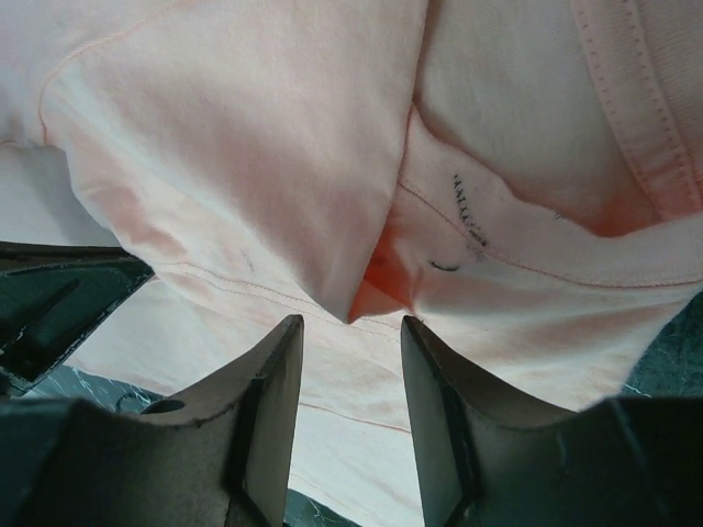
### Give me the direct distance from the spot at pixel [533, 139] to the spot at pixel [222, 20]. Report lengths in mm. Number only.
98

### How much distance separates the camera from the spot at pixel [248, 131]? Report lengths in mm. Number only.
149

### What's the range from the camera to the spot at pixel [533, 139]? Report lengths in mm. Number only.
107

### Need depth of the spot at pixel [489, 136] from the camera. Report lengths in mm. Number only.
113

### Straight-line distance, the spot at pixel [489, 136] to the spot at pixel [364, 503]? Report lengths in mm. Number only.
277

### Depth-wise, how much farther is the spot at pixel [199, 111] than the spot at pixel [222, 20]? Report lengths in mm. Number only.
25

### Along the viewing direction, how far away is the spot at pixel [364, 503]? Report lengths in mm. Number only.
301

